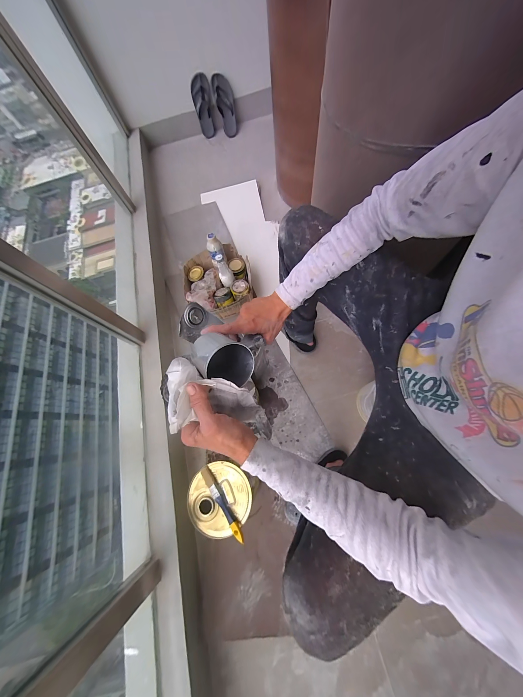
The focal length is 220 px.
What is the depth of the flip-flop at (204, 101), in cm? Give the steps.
Edge pixels: (199, 72), (206, 138)
Physical size ~ 38.0 cm
Size in pixels = sqrt((206 - 199)**2 + (138 - 72)**2) = 66 px
Depth = focal length * physical size / size in pixels = 220 * 38.0 / 66 = 126.7 cm
